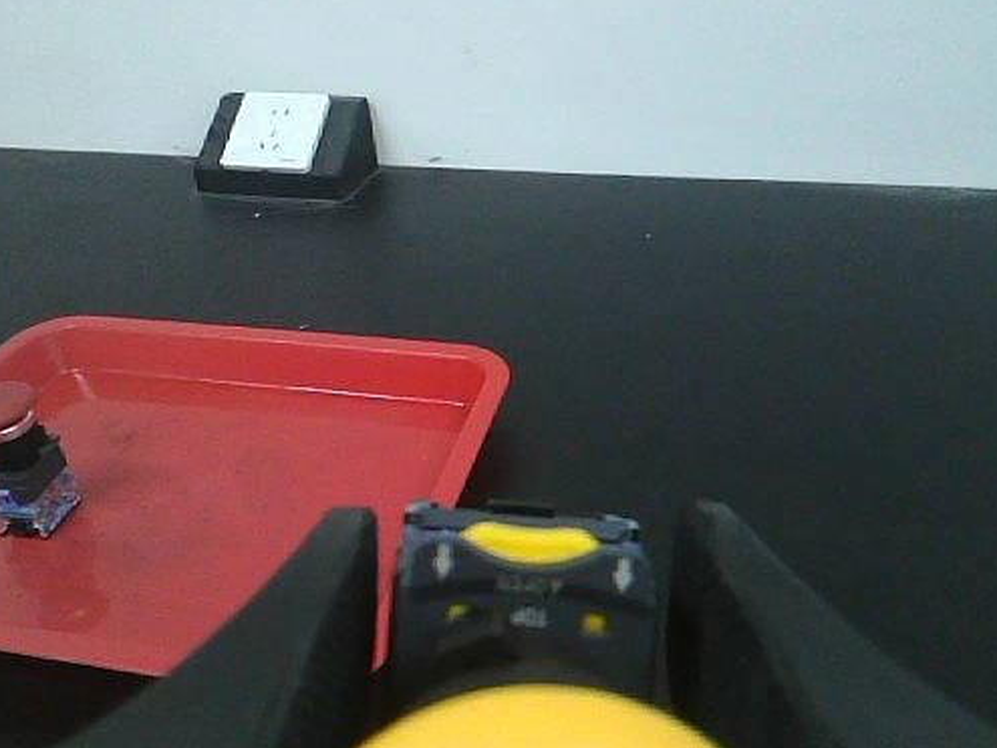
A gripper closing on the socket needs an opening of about 9.0 centimetres.
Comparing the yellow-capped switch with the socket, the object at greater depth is the socket.
